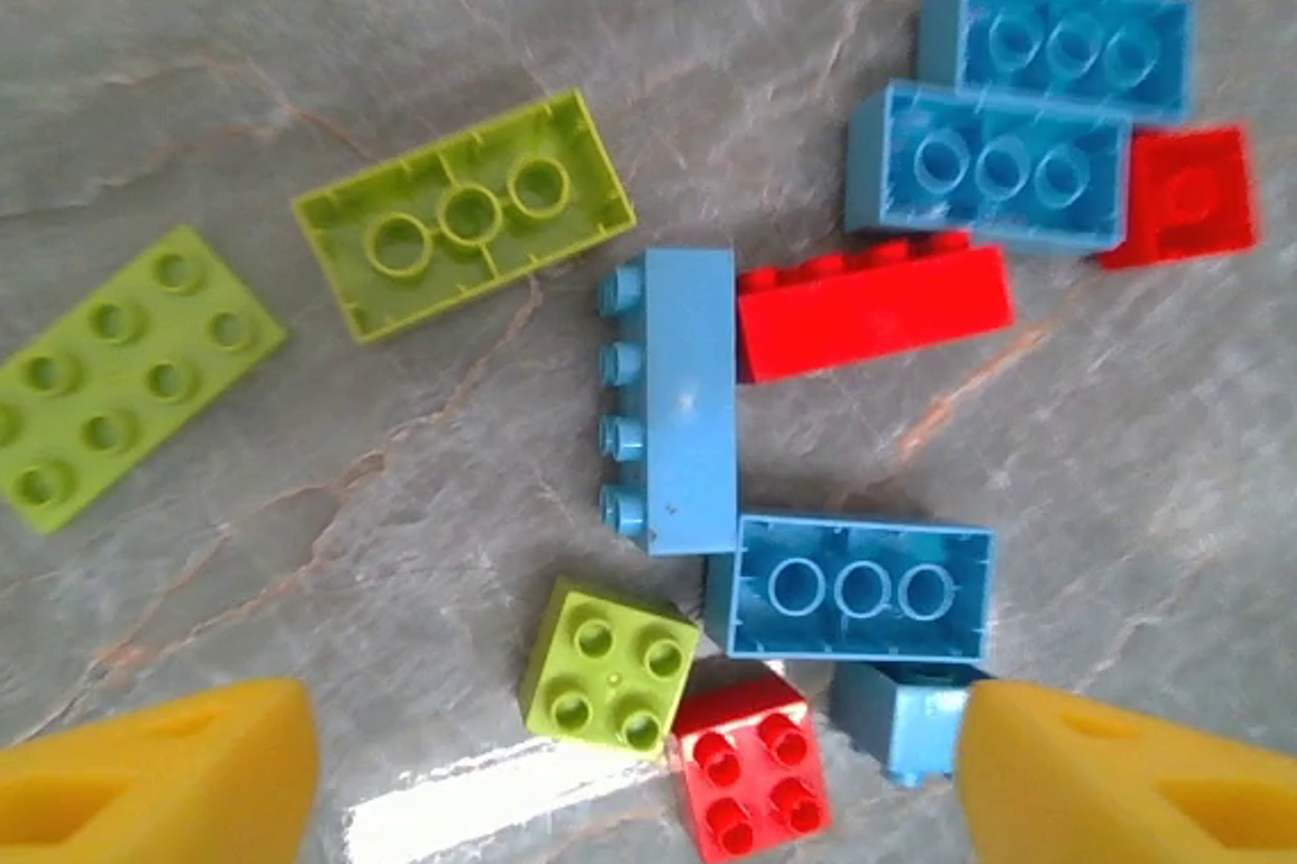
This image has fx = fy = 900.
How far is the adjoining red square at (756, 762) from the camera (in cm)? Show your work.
Physical span ~ 3.2 cm
Opposite edges: (682, 784), (818, 744)
Apparent span = sqrt((818 - 682)**2 + (784 - 744)**2) = 142 px
Depth = focal length * physical span / apparent span = 900 * 3.2 / 142 = 20.3 cm
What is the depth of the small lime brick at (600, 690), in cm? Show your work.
Physical span ~ 3.1 cm
Opposite edges: (583, 742), (629, 605)
Apparent span = sqrt((629 - 583)**2 + (742 - 605)**2) = 145 px
Depth = focal length * physical span / apparent span = 900 * 3.1 / 145 = 19.2 cm
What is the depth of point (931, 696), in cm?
19.7
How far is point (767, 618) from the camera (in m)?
0.21
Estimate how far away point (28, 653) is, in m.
0.19
